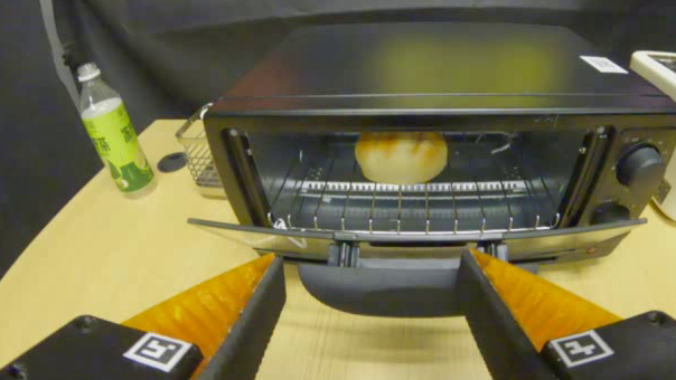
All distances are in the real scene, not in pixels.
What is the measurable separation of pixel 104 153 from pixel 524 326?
0.48 meters

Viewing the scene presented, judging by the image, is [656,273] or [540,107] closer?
[540,107]

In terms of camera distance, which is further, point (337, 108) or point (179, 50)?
point (179, 50)

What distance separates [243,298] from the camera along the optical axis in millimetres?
120

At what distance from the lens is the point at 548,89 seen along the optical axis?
0.645 feet

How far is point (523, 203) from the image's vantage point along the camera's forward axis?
323mm

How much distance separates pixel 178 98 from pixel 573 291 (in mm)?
721

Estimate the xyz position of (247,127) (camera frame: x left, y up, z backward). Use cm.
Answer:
(5.7, 4.3, -22.1)

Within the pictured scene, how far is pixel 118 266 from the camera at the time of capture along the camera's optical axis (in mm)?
360

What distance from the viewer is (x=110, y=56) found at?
0.61m

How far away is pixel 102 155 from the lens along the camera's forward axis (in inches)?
15.90

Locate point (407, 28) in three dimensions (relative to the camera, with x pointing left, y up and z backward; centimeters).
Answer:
(-7.0, 18.7, -33.4)

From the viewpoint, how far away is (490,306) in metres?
0.11

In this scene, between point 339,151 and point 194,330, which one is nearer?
point 194,330

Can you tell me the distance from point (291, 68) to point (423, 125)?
127 mm

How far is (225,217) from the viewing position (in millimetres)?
419

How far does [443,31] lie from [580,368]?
0.35 metres

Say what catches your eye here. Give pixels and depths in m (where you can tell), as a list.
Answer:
- green-labelled bottle [113,134]: 0.389 m
- wooden table [115,258]: 0.369 m
- small wire basket [197,153]
- wire rack [418,203]
- black toaster oven [429,148]
